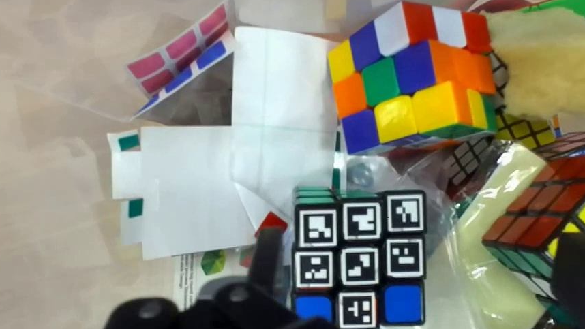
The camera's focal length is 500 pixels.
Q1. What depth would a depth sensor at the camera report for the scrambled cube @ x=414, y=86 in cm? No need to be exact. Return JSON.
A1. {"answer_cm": 21}

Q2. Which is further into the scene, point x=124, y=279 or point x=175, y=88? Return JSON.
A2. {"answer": "point x=124, y=279"}

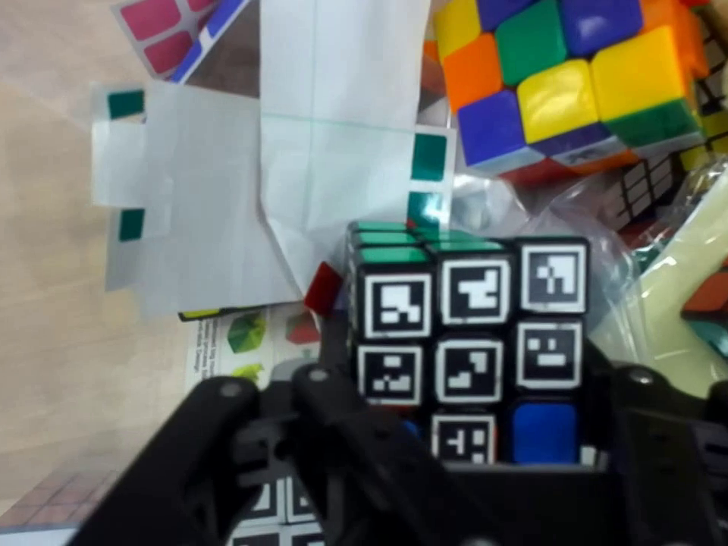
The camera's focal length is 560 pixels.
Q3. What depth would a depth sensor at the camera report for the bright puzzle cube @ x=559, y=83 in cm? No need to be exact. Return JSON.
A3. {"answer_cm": 14}

